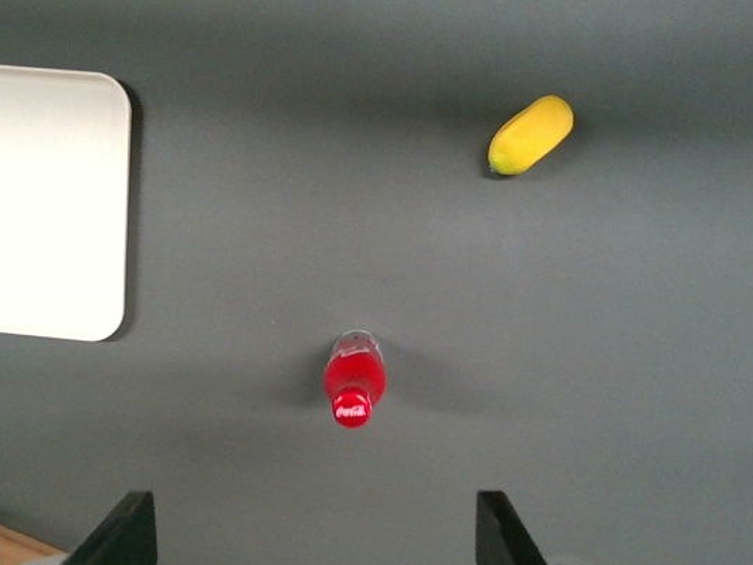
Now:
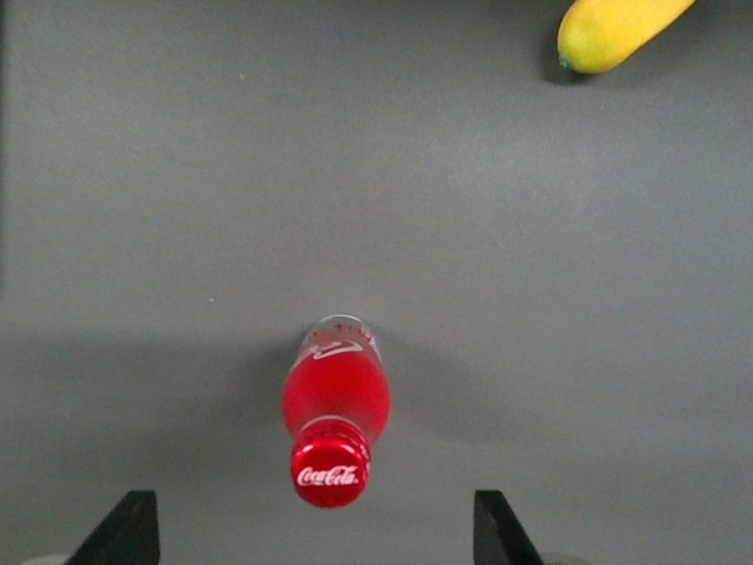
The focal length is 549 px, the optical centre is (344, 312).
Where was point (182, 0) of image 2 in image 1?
[252, 135]
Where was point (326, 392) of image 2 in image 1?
[348, 374]
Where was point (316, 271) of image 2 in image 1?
[340, 302]
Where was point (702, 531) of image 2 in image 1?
[605, 471]
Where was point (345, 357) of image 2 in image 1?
[359, 355]
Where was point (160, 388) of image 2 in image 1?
[240, 380]
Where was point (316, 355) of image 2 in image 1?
[342, 354]
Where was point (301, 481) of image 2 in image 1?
[337, 416]
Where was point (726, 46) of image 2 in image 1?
[600, 152]
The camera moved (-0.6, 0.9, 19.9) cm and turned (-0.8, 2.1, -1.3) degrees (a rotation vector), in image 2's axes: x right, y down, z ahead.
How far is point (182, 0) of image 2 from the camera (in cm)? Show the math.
In image 1: (252, 135)
Lens distortion: small
With the camera's turn undone = (252, 135) rotated by (0.8, -2.1, 1.3) degrees = (235, 123)
Parallax in y = 123 - 0 = 123 px
Pixels from centre = 123 - 312 = -189 px
Depth = (focal length * move down - pixels from centre * move ahead) / parallax = (549 * 0.9 - (-189) * 19.9) / 123 = (494.1 - (-3761.1)) / 123 = 4255.2 / 123 = 34.6 cm
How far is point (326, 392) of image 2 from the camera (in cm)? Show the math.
In image 1: (348, 374)
Lens distortion: small
With the camera's turn undone = (348, 374) rotated by (0.8, -2.1, 1.3) degrees = (327, 366)
Parallax in y = 366 - 392 = -26 px
Pixels from centre = 366 - 312 = 54 px
Depth = (focal length * move down - pixels from centre * move ahead) / parallax = (549 * 0.9 - 54 * 19.9) / (-26) = (494.1 - 1074.6) / (-26) = -580.5 / (-26) = 22.3 cm
